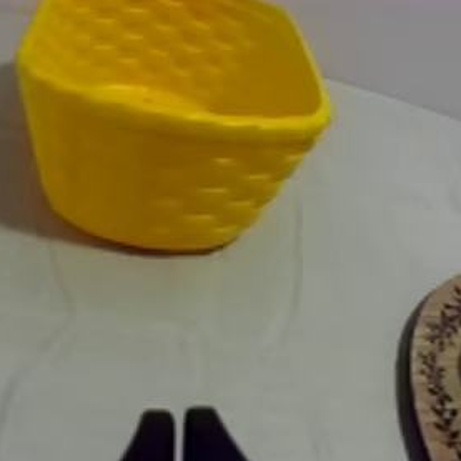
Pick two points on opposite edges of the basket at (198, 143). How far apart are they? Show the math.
Real size: about 17.6 cm
Edges: (29, 123), (327, 123)
Apparent size = 327 - 29 = 298 px
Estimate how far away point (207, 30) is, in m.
0.506
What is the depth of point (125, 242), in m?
0.415
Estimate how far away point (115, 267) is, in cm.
41.1
